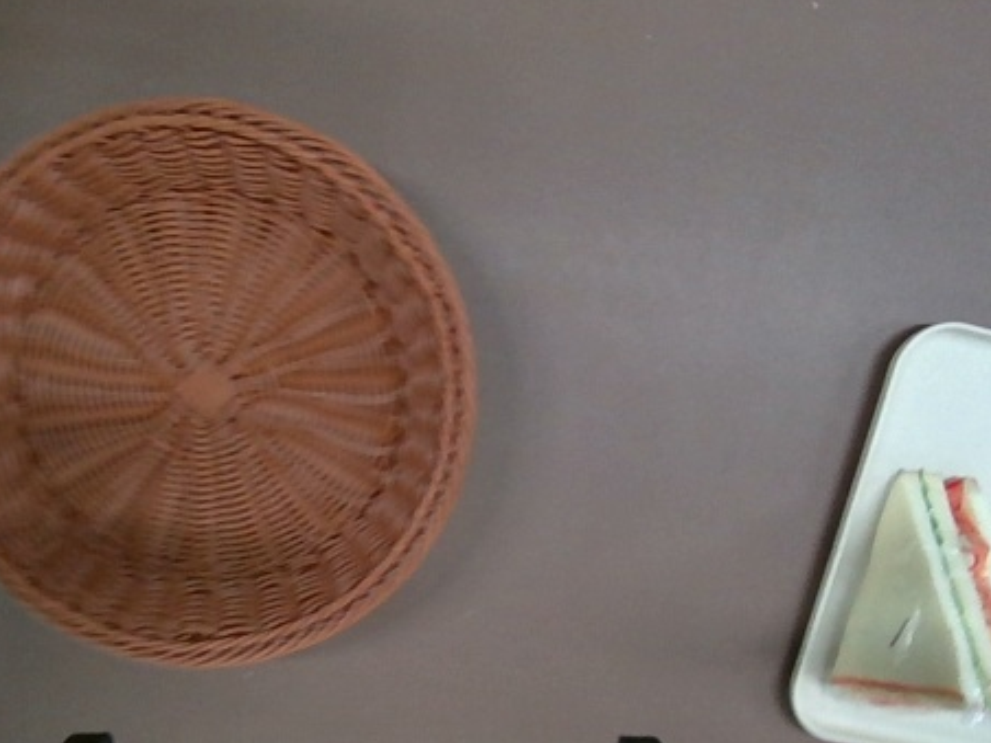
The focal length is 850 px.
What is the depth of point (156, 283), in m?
0.473
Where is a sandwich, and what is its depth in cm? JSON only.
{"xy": [948, 597], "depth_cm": 45.9}
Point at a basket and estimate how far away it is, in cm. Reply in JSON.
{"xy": [189, 364], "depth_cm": 48.0}
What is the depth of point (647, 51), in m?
0.467
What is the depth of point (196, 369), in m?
0.481
